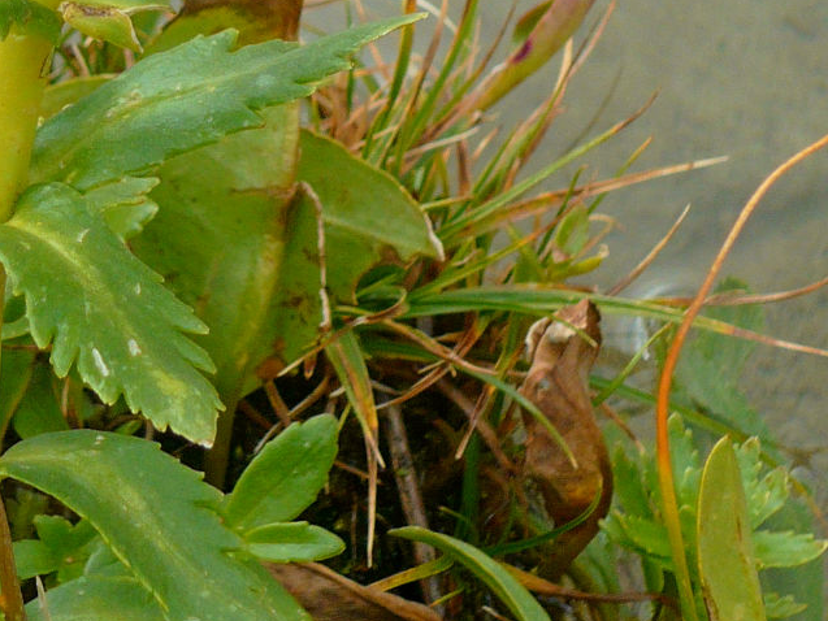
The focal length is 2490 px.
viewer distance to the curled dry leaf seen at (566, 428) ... 24cm
